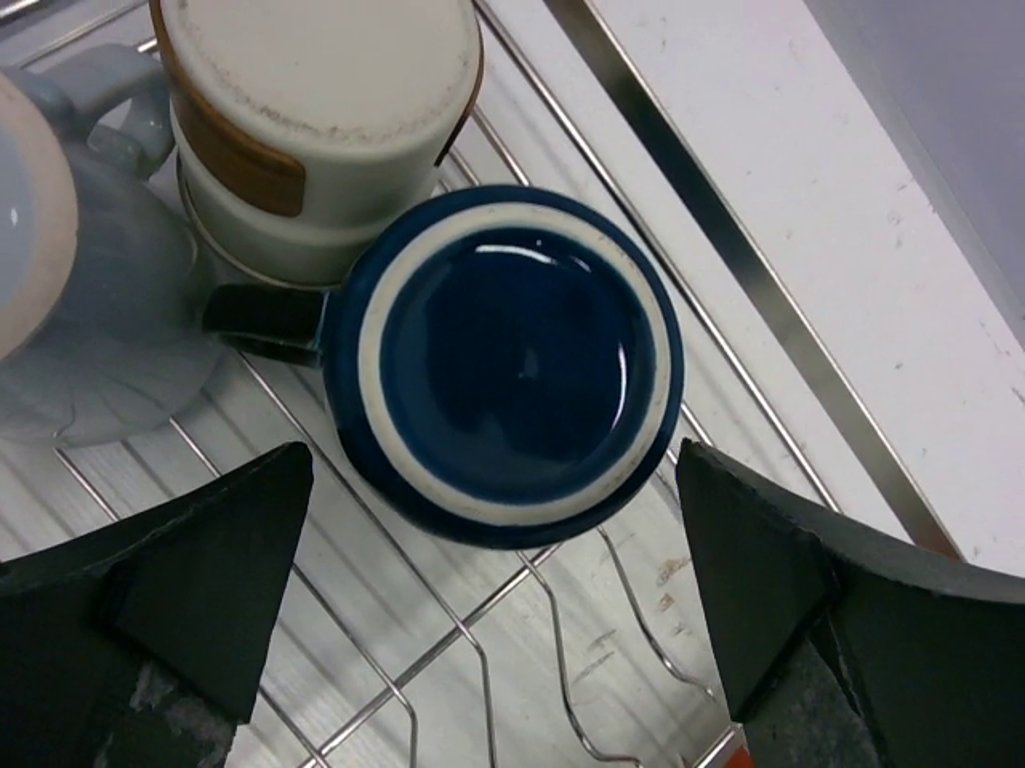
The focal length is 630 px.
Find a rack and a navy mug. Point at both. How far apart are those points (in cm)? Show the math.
Rack: at (425, 652), depth ~ 23.8 cm
Navy mug: at (497, 348), depth ~ 13.8 cm
Difference in the image plane ~ 11.4 cm
Depth difference = 23.8 - 13.8 = 10.0 cm
Total distance = sqrt(difference in the image plane**2 + depth difference**2) = sqrt(11.4**2 + 10.0**2) = 15.2 cm
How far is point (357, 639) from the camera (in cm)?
23.1
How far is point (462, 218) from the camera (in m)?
0.137
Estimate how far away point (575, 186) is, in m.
0.265
